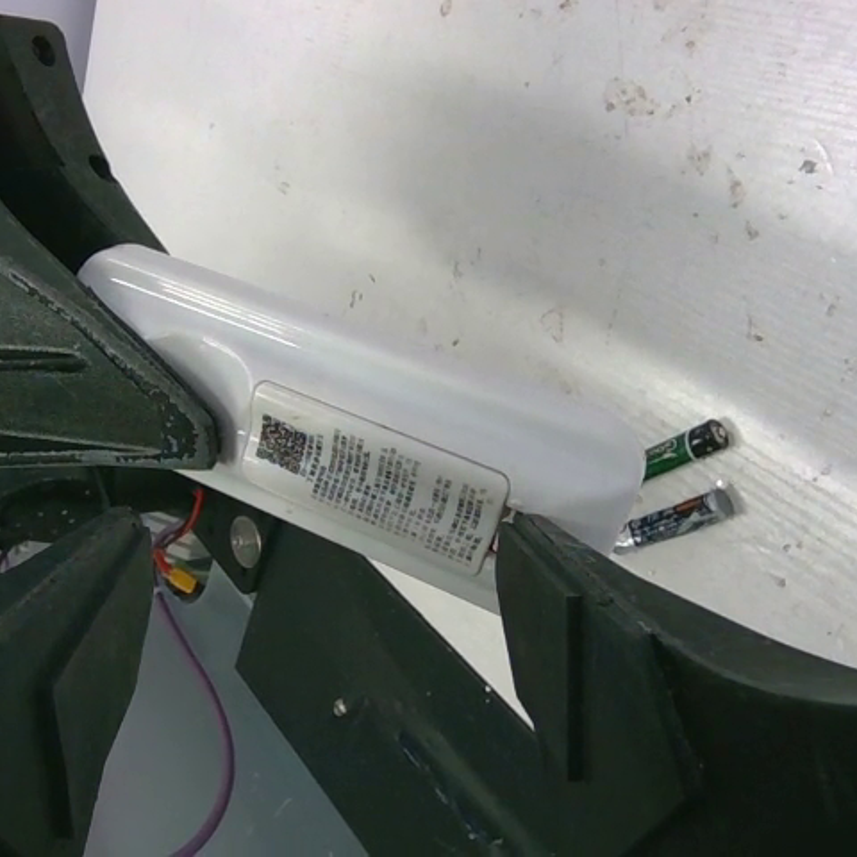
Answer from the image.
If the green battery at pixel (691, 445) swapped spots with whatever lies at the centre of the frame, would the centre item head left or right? right
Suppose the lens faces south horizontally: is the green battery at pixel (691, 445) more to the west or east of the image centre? west
